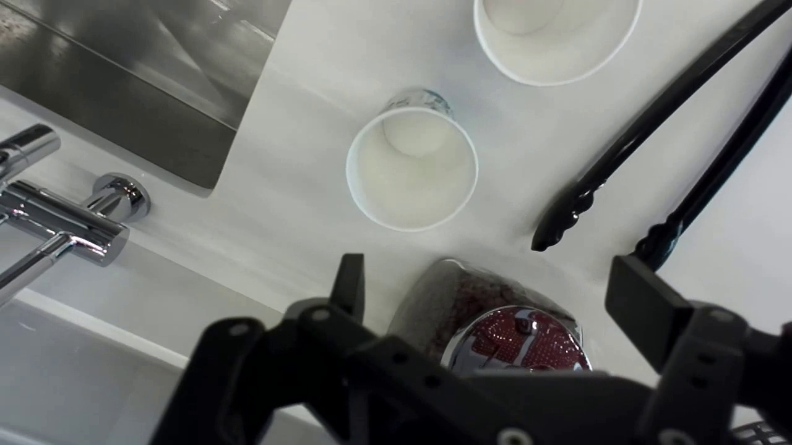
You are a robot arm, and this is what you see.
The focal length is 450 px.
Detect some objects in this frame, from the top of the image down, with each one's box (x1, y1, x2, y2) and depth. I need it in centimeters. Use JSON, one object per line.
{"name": "white paper cup", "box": [474, 0, 643, 87], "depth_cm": 32.8}
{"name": "stainless steel sink", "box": [0, 0, 290, 189], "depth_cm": 57.1}
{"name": "black tongs", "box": [532, 0, 792, 252], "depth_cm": 41.0}
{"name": "chrome faucet", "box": [0, 125, 151, 308], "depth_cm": 39.6}
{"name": "glass jar", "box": [389, 259, 591, 375], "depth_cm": 40.0}

